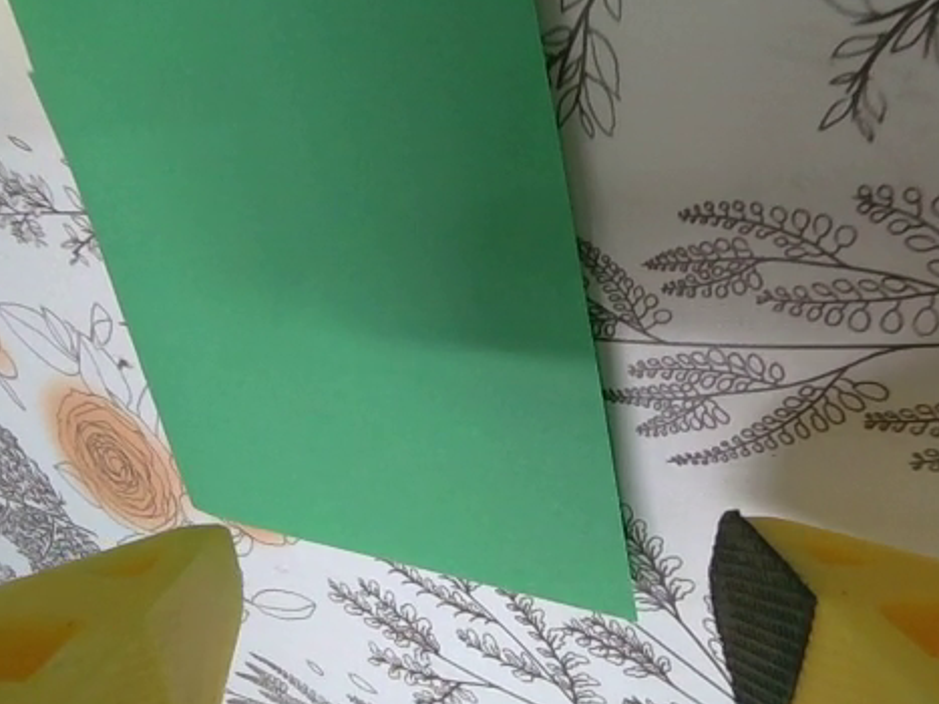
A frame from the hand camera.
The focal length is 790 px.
### Would the gripper still be short of the green paper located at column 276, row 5 after advancing 0.052 m in the direction it points?
No

### To point the jaws dead-on at the green paper, how much should they move horizontally and vertically in the gripper's own frame? Give it in metres. Digits only. Use signs: + is right and down.
-0.027, -0.058

